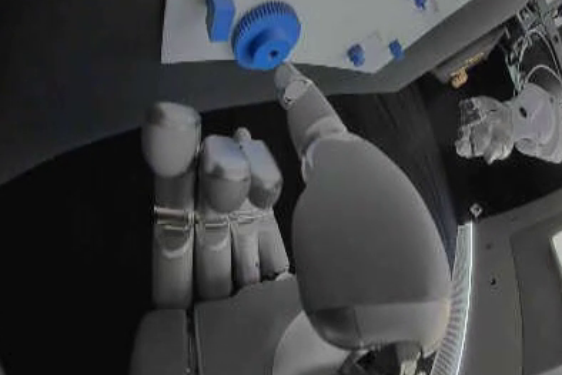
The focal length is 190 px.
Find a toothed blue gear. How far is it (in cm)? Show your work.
Pixel: (267, 34)
Endpoints: (238, 63), (293, 8)
Span in the image = √((293 - 238)² + (63 - 8)²) = 78 px
True span ≈ 5.7 cm
Depth = focal length × true span / span in the image = 190 × 5.7 / 78 = 13.9 cm
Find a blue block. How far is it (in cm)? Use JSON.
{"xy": [218, 2], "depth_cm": 8.6}
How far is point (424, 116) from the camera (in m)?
2.049
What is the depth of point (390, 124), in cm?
130.6
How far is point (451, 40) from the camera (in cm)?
36.5
